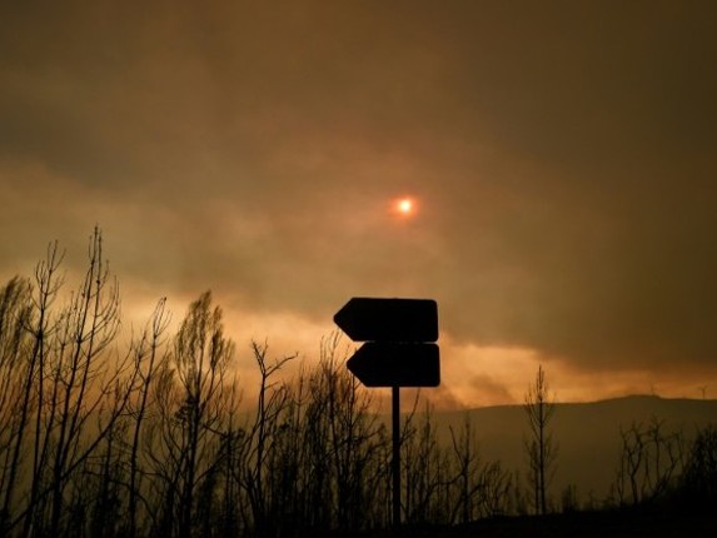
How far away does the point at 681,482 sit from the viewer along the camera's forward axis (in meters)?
25.5

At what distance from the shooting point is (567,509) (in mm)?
8127

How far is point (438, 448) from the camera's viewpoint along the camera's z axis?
3114cm

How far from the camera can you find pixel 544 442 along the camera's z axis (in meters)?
31.8

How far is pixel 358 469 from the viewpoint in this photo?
4.79 metres

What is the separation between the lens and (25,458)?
2216 cm

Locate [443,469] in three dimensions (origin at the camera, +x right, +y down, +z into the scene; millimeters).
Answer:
(5195, 12246, 31676)

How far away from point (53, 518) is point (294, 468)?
7.43 feet

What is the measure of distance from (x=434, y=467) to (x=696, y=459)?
604 inches

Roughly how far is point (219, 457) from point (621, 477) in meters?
37.0

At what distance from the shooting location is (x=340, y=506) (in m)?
5.71

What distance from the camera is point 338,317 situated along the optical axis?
4.77m

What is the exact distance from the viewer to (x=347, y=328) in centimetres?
467

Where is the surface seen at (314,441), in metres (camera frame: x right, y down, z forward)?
(-0.43, 1.69, 5.14)

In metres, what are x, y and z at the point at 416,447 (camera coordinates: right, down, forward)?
(3.37, 10.42, 30.40)
